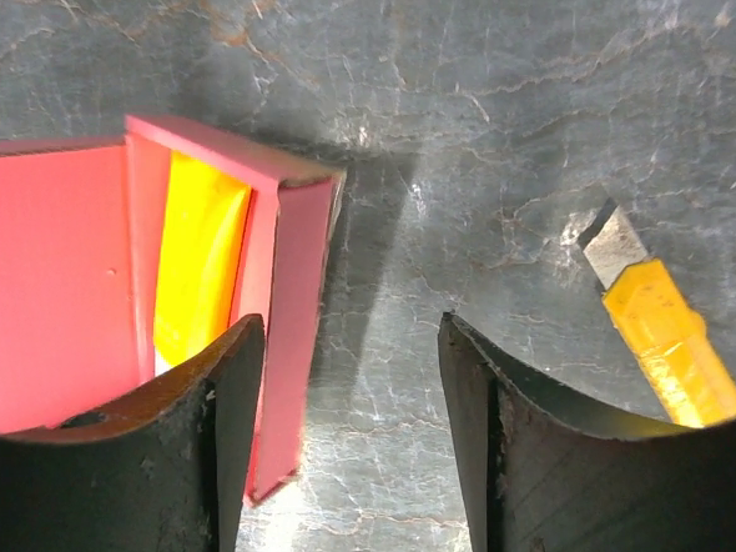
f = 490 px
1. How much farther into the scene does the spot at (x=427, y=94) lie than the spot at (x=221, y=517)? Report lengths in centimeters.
7.6 cm.
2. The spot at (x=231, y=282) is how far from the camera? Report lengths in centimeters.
18.0 cm.
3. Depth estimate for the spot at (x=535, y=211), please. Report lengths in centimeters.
17.9 cm.
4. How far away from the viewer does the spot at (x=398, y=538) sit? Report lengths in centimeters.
23.3 cm.
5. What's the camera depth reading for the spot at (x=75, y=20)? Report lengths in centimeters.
20.8 cm.
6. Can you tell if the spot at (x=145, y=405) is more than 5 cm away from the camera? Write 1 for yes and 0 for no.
1
